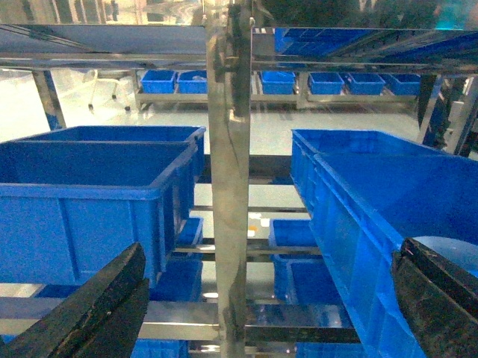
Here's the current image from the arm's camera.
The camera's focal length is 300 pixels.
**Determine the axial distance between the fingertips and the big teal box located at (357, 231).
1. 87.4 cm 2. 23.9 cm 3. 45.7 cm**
2

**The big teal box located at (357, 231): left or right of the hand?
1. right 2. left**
1

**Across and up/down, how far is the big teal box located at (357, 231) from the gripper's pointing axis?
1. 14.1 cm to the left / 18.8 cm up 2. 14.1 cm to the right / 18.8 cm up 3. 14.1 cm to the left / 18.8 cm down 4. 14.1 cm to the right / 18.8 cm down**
4

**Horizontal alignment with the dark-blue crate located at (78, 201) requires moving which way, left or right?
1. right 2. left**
2

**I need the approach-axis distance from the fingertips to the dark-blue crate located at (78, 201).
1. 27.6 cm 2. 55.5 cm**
1

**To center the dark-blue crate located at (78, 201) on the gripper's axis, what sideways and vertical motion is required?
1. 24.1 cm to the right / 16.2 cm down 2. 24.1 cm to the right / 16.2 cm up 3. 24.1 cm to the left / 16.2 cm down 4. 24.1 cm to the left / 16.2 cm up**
3

